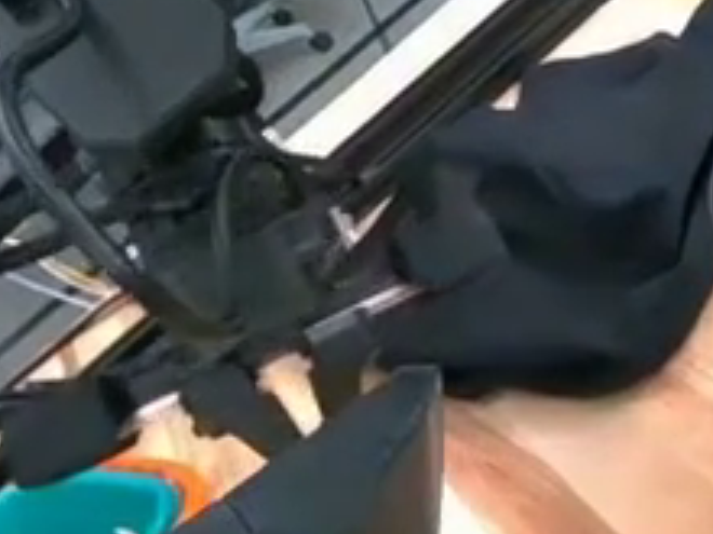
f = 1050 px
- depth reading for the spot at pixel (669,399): 47.7 cm
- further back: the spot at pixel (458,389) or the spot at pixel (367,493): the spot at pixel (458,389)
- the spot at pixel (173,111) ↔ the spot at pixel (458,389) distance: 27.7 cm
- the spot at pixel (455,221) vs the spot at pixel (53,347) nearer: the spot at pixel (455,221)
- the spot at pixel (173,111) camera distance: 34.4 cm
